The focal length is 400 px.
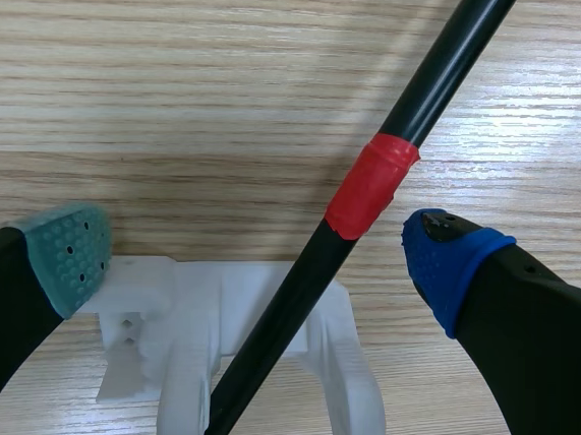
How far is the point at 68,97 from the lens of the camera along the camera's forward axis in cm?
11.5

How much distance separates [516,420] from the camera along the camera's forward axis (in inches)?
3.23

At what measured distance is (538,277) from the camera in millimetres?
79

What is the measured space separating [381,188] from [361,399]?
0.167 ft

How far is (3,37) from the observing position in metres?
0.106

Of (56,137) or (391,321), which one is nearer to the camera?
(56,137)

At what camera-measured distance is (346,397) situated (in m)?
0.095

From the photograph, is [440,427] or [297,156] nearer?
[297,156]

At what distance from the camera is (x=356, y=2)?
11.5 cm

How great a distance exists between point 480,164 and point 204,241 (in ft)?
0.344

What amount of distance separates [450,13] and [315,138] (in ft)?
0.185

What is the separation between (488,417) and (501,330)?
16.4 cm

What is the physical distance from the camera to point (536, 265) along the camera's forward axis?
83 mm

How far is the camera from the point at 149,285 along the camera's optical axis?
0.123m

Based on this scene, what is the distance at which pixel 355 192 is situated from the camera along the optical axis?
0.331ft

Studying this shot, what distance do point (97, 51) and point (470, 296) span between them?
0.119m

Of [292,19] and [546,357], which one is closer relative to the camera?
[546,357]

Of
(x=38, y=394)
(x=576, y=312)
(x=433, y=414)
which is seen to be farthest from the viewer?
(x=433, y=414)

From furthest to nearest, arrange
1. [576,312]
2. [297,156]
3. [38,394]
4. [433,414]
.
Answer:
[433,414] → [38,394] → [297,156] → [576,312]

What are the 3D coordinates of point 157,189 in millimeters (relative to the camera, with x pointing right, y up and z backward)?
(-44, 9, -132)

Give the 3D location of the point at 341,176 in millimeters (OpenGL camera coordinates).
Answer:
(18, 14, -139)

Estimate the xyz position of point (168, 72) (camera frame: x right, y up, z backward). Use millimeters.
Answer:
(-36, 43, -116)

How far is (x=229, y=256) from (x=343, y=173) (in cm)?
5.1
